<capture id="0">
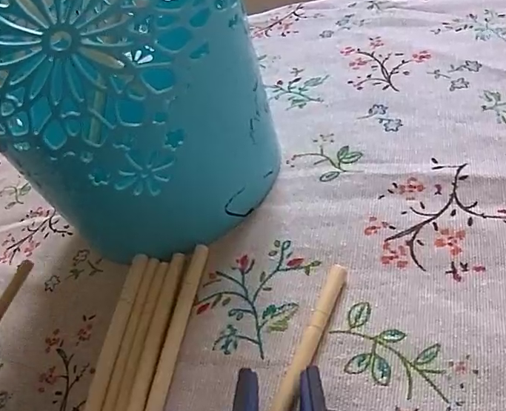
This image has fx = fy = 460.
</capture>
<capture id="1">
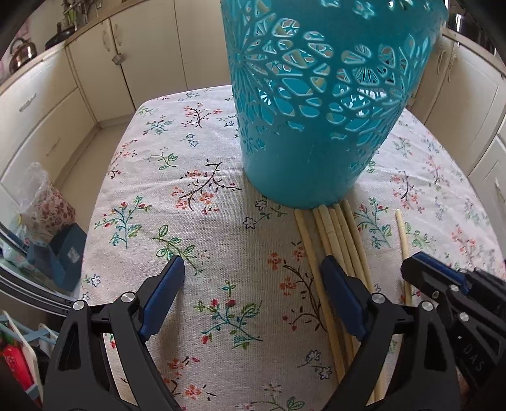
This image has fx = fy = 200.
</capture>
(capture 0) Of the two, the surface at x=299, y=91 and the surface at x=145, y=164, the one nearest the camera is the surface at x=145, y=164.
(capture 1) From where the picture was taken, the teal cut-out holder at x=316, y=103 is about 6.9 cm away.
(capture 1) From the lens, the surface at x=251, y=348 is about 9.0 cm away.
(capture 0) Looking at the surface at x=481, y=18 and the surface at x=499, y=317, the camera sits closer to the surface at x=499, y=317.
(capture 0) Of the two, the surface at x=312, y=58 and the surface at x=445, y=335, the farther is the surface at x=312, y=58.
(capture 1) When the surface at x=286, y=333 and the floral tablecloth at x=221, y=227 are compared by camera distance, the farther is the floral tablecloth at x=221, y=227.
